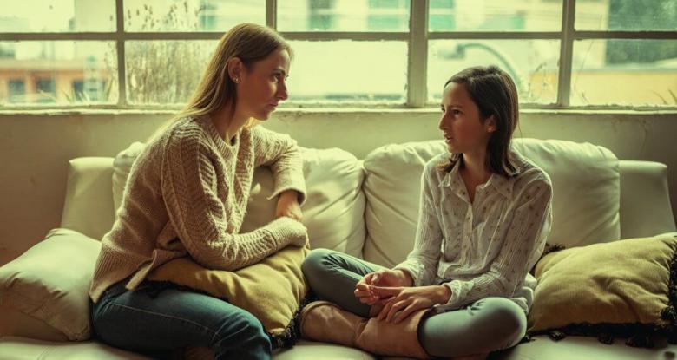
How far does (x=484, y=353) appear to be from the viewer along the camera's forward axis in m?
1.79

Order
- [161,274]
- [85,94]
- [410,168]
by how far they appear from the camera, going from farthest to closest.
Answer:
[85,94] > [410,168] > [161,274]

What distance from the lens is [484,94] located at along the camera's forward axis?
6.52ft

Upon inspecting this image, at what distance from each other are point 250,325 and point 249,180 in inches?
22.9

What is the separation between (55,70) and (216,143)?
1175 millimetres

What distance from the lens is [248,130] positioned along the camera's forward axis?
7.41ft

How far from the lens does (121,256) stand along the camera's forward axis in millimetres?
1950

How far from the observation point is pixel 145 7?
2783mm

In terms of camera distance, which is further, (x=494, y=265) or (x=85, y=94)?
(x=85, y=94)

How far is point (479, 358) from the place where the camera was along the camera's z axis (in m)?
1.79

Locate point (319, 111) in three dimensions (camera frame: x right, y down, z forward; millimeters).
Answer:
(-71, -260, 2725)

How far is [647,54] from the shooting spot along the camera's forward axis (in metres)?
2.78

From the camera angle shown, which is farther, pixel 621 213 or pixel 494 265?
pixel 621 213

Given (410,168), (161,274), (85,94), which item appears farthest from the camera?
(85,94)

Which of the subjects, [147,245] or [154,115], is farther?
[154,115]

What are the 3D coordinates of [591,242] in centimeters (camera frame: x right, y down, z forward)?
(82, 20, 232)

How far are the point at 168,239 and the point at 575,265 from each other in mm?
1155

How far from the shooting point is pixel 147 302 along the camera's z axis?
187 cm

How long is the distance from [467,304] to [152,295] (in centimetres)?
84

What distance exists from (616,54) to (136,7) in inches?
73.5

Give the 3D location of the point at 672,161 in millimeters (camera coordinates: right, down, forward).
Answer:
(1261, -69, 2713)

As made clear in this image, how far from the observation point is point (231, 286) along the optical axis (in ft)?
6.31

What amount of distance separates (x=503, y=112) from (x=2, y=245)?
78.8 inches
